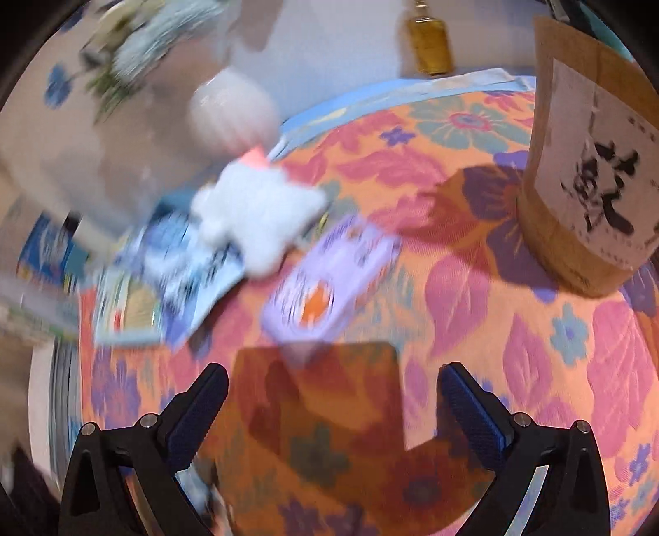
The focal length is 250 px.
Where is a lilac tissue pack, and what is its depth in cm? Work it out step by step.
Pixel: (329, 285)
Edges: (280, 344), (378, 228)
Size in pixels = √((378 − 280)² + (344 − 228)²) = 152 px
Real size ≈ 8.0 cm
Depth = focal length × real size ÷ size in pixels = 250 × 8.0 ÷ 152 = 13.2 cm
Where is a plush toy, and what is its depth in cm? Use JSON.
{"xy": [259, 215], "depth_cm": 15.2}
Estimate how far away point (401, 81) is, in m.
0.26
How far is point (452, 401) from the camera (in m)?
0.09
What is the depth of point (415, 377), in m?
0.11
